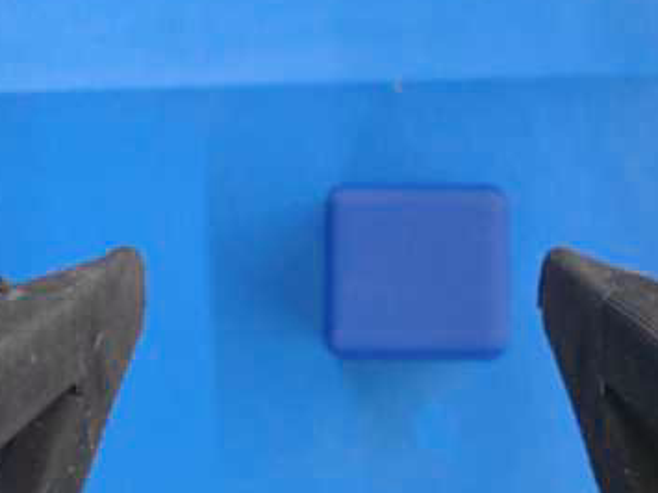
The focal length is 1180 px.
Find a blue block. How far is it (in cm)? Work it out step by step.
Position in the image: (417, 273)
Endpoints: (327, 272), (508, 272)
Apparent size = 508 - 327 = 181 px
True size: about 4.0 cm
Depth = focal length * true size / apparent size = 1180 * 4.0 / 181 = 26.1 cm
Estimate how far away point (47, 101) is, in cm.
30.2
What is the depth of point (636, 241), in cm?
30.0
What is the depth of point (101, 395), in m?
0.150
